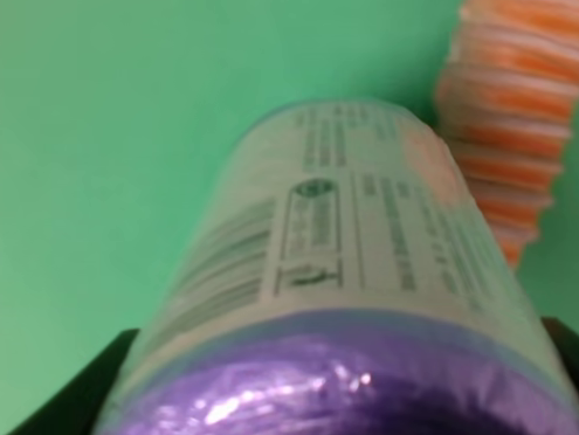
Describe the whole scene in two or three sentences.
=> A rounded item with a pale printed label and a shiny purple end fills the lower middle of the view, with dark gripper parts showing at the edges on either side of it. Behind it on the right is a ridged, orange-and-whitish striped object. Both are seen against a plain green surface, and the picture is blurry.
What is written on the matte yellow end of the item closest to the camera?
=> The end closest to the camera is shiny purple, not matte yellow, and no writing can be made out on it.
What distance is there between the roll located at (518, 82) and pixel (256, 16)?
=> Roughly 12.0 cm in a straight line.
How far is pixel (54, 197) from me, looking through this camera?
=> Maybe 32.1 cm.
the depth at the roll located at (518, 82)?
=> The camera is 31.0 cm from the roll located at (518, 82).
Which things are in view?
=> A rounded purple-and-white item with a printed label, a ridged orange-and-whitish object, a green surface and dark gripper parts at the edges.
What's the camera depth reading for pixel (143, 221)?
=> Pixel (143, 221) sits about 33.1 cm away.
